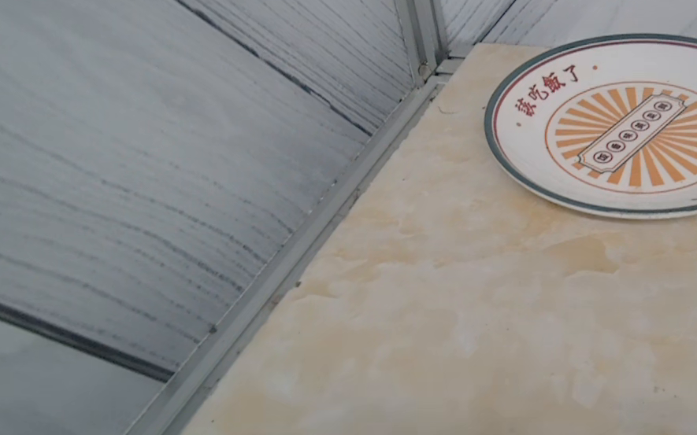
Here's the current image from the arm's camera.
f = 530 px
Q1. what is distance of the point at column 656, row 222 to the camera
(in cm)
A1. 25.8

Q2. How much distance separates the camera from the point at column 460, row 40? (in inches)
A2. 19.2

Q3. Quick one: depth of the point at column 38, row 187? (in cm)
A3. 30.2

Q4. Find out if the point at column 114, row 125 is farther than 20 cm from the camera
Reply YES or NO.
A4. YES

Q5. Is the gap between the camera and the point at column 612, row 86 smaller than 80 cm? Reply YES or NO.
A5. YES

